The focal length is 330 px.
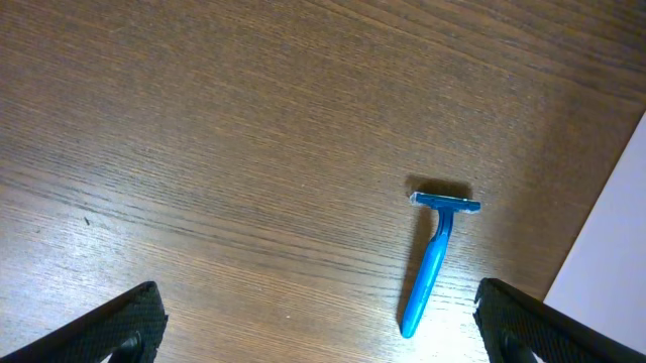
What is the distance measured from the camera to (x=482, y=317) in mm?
93

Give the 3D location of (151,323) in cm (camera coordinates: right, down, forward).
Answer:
(-4.7, 3.8, 8.9)

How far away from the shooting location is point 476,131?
199mm

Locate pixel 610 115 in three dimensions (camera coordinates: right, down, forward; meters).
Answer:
(0.171, -0.040, 0.194)

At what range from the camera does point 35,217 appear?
22.4cm

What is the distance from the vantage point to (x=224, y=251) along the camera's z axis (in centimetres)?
23.0

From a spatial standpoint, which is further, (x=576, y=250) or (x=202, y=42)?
(x=576, y=250)

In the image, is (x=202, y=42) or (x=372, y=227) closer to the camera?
(x=202, y=42)

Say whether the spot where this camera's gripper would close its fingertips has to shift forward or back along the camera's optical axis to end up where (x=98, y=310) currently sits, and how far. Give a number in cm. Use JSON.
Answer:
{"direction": "back", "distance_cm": 2.1}

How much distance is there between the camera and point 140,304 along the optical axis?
0.273 feet

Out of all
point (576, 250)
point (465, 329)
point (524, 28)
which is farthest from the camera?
point (465, 329)

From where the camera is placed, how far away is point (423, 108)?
19.6 cm

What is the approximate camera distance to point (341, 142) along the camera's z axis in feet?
0.67

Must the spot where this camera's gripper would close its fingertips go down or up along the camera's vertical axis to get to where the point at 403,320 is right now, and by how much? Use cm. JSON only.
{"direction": "down", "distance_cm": 6.8}

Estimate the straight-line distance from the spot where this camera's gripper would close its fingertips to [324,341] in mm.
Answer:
182

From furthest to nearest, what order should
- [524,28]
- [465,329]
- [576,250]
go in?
[465,329] > [576,250] > [524,28]

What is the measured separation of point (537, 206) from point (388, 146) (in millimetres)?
108

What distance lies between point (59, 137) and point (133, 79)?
0.215ft

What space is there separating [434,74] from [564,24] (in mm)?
74

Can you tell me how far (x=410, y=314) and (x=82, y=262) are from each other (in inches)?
9.44

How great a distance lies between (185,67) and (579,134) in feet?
0.79

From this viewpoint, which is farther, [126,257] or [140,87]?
[126,257]

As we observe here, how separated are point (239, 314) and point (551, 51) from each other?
267 mm

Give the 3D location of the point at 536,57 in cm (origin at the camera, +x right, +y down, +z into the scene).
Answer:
(12.1, -7.1, 18.5)

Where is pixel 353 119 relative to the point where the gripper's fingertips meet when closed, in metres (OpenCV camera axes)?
(0.019, -0.072, 0.103)

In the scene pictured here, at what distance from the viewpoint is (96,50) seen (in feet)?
0.62

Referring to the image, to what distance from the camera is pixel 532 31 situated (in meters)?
0.18
